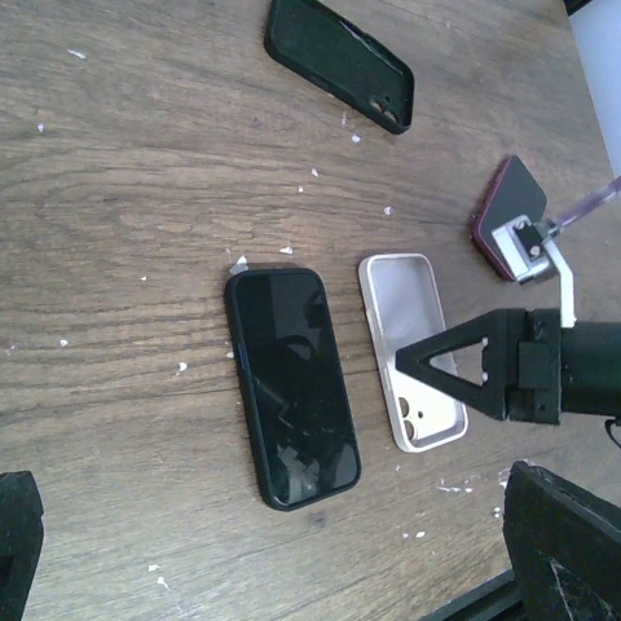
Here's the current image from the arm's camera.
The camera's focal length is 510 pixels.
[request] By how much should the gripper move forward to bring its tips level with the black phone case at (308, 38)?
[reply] Along the gripper's pointing direction, the black phone case at (308, 38) lies ahead of the fingertips by 40 cm.
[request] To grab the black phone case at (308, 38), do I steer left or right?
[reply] For alignment with the black phone case at (308, 38), the direction of travel is right.
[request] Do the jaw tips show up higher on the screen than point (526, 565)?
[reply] Yes.
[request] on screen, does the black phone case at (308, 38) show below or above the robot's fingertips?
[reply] In the 2D image, the black phone case at (308, 38) is above the robot's fingertips.
